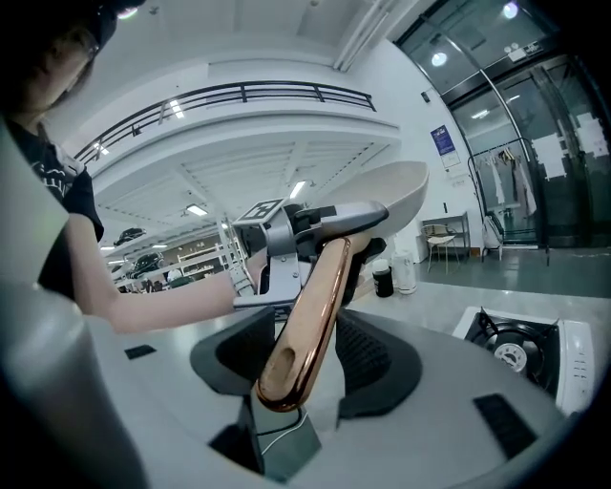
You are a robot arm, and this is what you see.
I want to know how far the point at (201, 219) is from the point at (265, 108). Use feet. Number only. 5.1
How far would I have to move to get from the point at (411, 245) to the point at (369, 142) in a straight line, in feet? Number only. 7.5
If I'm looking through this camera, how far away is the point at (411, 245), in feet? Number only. 7.0
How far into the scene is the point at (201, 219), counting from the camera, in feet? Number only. 5.1
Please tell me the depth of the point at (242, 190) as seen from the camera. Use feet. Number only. 11.0
